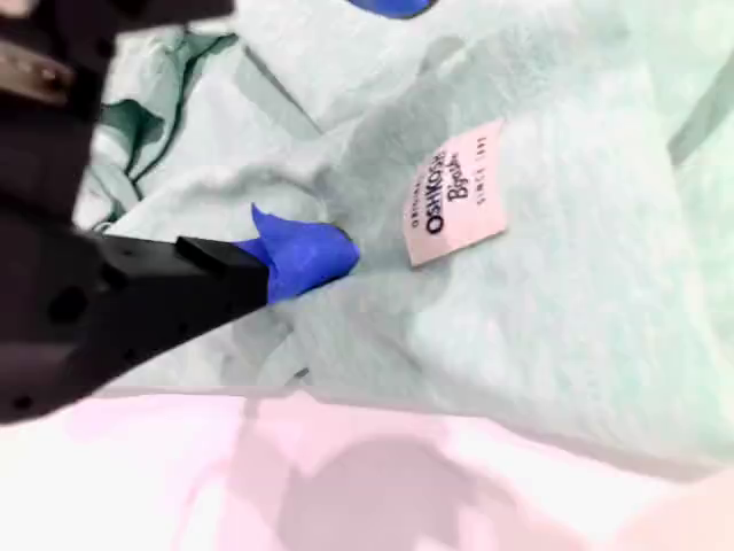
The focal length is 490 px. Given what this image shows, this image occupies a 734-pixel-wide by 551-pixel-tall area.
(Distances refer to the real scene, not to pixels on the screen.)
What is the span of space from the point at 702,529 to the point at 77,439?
20.2 centimetres

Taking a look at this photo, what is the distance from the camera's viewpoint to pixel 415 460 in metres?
0.115

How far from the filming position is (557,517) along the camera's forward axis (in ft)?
0.314

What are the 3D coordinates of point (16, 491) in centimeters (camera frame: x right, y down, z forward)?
(-14.8, 9.9, 20.1)

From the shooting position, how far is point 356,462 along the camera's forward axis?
12.3 centimetres

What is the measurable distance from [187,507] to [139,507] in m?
0.023

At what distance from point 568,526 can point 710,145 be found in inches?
3.31

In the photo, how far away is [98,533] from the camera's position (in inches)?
6.62

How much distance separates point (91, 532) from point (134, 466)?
0.094 ft

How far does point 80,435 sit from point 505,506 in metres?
0.167

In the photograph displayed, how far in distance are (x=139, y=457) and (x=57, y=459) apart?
0.164 feet

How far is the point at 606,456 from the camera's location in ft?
0.312

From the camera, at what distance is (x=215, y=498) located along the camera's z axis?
14.5 centimetres

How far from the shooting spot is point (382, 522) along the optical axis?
0.114 meters

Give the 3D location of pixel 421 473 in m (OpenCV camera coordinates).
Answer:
(0.007, 0.052, 0.113)

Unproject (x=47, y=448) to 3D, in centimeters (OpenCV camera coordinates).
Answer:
(-13.6, 7.9, 20.0)

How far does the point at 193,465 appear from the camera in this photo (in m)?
0.154

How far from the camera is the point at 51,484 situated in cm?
19.0
